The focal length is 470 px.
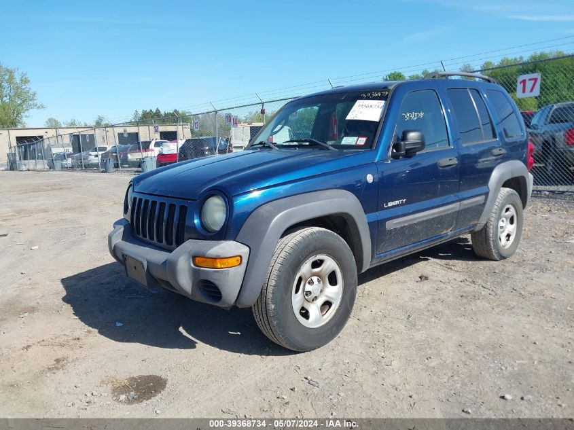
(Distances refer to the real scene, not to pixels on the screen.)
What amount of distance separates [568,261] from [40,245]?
6.95 meters

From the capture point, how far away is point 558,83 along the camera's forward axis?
41.6ft

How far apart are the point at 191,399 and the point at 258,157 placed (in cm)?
188

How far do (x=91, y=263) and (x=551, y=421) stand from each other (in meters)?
5.09

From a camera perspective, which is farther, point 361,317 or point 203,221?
point 361,317

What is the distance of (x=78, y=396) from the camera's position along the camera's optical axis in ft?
9.48

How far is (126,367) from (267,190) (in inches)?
61.4

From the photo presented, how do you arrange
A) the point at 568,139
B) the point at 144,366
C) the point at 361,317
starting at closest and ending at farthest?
the point at 144,366, the point at 361,317, the point at 568,139

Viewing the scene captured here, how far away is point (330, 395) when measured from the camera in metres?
2.78

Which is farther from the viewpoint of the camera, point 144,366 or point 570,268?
point 570,268

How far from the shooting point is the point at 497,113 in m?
5.02

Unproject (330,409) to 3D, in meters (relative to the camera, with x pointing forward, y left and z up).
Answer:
(2.65, -0.24, -1.09)

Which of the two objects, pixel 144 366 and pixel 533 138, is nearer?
pixel 144 366

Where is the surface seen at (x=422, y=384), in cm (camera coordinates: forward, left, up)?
(286, -83, -103)

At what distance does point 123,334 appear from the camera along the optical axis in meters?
3.75

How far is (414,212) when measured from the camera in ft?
12.9

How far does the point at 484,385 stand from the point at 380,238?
4.30ft

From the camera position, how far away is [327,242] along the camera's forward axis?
324 centimetres

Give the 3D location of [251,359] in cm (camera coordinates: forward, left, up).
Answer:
(326, 24, -100)

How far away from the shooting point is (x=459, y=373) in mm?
2961

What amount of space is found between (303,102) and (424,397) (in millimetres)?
3012

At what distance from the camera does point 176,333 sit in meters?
3.74

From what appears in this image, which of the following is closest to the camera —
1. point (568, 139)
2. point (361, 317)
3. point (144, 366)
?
point (144, 366)
